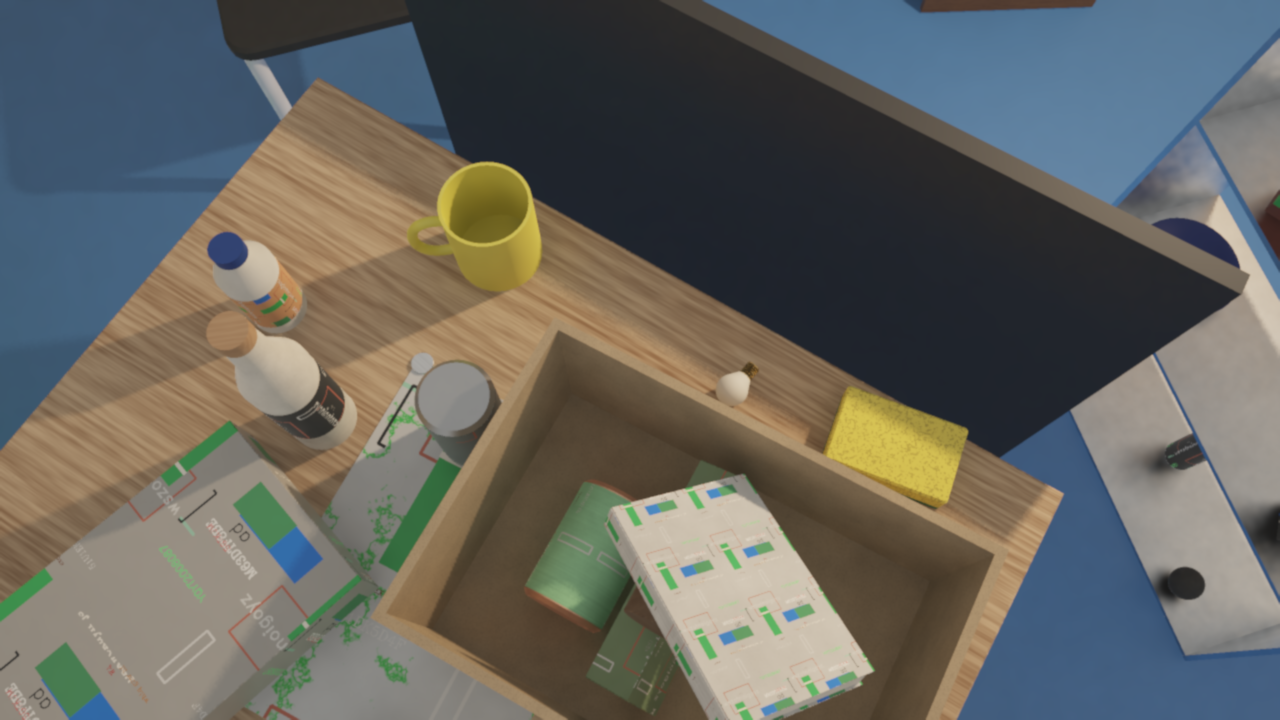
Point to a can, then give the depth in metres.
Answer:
[456,406], 0.795 metres

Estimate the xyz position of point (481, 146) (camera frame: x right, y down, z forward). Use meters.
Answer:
(-0.222, -0.298, 1.372)

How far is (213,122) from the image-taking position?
6.700 ft

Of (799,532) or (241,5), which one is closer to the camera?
(799,532)

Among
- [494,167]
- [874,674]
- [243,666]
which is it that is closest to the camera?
[243,666]

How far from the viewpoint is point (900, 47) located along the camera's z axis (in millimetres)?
2107

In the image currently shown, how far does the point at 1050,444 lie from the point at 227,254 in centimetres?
150.7

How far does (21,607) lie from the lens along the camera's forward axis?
2.640 feet

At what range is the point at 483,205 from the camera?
96.2cm

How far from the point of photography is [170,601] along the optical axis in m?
0.81

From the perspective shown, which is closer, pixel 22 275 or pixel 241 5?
pixel 241 5

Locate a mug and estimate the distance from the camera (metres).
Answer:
(483, 218), 0.984 metres

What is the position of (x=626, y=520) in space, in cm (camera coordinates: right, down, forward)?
(-1.0, 11.5, 70.2)

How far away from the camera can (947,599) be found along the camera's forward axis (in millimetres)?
777

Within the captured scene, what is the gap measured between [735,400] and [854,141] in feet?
0.85

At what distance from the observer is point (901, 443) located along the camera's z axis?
0.88 m

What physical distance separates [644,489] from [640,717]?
7.68 inches

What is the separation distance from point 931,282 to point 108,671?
2.737 feet

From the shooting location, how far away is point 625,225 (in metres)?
1.33
